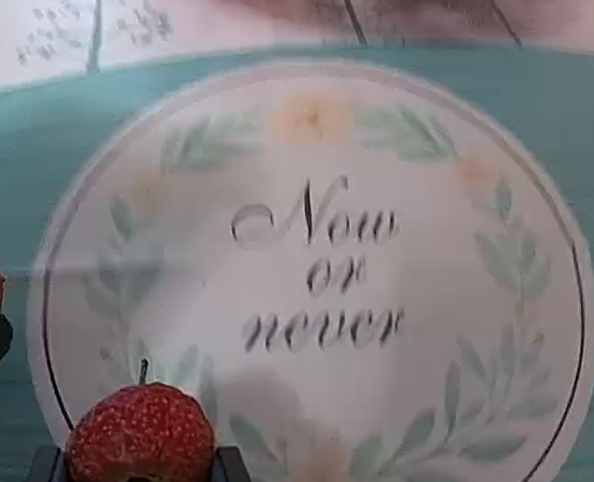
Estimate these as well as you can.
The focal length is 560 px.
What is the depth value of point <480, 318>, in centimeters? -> 17.9 cm.
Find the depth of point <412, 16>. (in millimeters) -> 262 mm.
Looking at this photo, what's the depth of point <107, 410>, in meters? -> 0.109 m.
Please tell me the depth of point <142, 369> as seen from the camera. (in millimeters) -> 170 mm.
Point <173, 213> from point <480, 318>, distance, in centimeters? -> 11.5 cm.
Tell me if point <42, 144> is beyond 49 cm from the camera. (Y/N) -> N.
